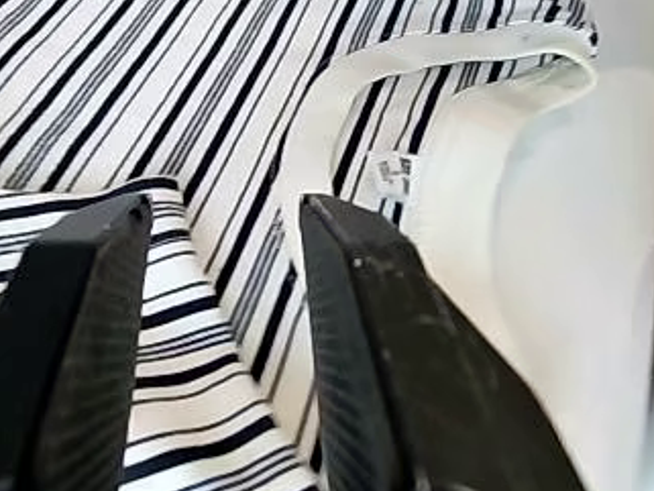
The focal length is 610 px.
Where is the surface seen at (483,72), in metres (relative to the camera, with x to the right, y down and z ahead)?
(0.058, -0.065, 0.233)

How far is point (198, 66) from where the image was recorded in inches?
8.54

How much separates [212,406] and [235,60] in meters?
0.128

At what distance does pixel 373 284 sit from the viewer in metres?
0.072

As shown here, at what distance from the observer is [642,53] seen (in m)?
0.263

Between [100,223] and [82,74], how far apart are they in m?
0.145

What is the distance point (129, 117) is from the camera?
0.651 ft

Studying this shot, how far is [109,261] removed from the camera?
0.240ft

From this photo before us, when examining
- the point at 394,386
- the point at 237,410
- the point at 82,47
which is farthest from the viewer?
the point at 82,47

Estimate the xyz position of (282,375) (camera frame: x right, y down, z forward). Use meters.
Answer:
(-0.012, 0.035, 0.170)

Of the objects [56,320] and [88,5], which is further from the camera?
[88,5]

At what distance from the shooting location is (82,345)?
0.065m

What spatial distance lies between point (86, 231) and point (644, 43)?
10.36 inches

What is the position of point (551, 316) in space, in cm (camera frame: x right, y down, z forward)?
(6.6, 2.0, 19.8)

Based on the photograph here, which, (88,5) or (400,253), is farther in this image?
(88,5)

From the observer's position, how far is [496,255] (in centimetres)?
20.2

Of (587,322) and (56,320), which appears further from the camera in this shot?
(587,322)

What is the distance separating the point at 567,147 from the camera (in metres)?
0.230

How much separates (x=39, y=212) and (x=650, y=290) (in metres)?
0.188

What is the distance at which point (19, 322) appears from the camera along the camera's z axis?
63mm

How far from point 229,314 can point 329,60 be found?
0.109 meters

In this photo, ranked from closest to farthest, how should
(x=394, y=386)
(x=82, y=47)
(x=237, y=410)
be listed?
(x=394, y=386) → (x=237, y=410) → (x=82, y=47)

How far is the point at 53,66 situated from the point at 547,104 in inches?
6.84
